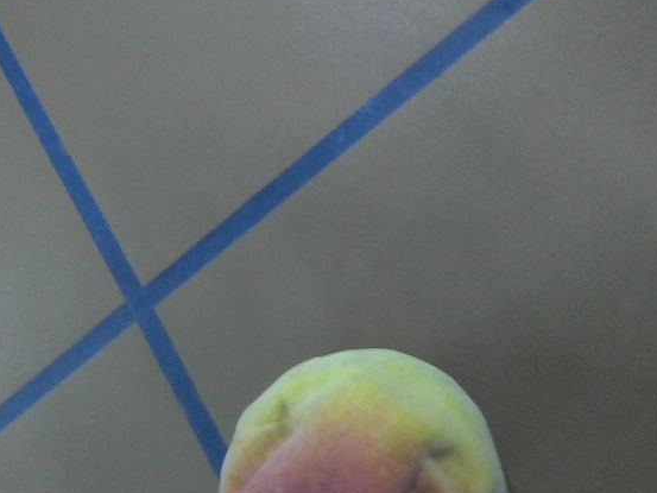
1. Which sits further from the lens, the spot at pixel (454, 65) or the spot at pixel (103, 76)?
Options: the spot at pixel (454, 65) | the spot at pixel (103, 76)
the spot at pixel (103, 76)
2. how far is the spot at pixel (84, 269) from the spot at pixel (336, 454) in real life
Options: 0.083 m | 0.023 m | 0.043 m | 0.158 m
0.158 m
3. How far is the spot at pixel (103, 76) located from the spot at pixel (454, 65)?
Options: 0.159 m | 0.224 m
0.159 m
